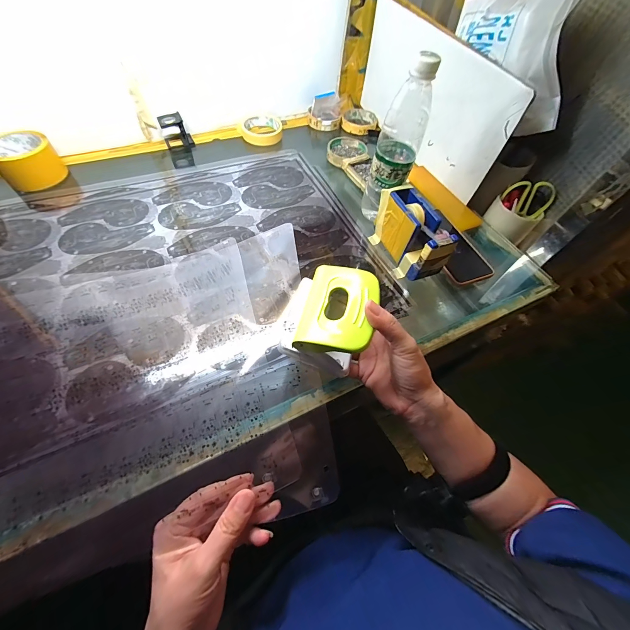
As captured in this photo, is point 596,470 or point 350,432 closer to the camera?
point 350,432

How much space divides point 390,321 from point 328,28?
2.378ft

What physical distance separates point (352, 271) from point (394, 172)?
22.8 cm

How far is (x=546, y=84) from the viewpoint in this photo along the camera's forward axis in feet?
1.358

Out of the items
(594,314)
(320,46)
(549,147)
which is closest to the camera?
(549,147)

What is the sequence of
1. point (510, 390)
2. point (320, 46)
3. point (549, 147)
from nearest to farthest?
point (549, 147), point (320, 46), point (510, 390)

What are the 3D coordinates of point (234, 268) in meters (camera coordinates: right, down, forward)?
(-0.109, -0.062, 0.382)

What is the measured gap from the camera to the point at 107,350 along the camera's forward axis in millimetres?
349

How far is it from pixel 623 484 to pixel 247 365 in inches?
74.90

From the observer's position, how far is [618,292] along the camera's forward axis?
946 mm

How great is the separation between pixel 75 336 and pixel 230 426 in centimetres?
25.6

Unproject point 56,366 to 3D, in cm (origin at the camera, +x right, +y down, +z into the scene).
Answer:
(-30.4, 6.1, 33.3)

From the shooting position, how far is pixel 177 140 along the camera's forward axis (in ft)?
2.019

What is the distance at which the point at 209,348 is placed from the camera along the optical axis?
0.311 metres

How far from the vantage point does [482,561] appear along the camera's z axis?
0.214 metres

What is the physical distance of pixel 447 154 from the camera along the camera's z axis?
22.12 inches

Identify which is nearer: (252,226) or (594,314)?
(252,226)

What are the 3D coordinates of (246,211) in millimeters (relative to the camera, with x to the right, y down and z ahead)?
(-122, -183, 505)

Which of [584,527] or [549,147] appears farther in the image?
[549,147]

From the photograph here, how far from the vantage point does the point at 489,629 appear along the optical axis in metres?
0.175

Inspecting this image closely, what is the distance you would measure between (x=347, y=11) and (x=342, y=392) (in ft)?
2.551

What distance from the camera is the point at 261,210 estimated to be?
1.676ft

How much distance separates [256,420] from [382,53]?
0.787m
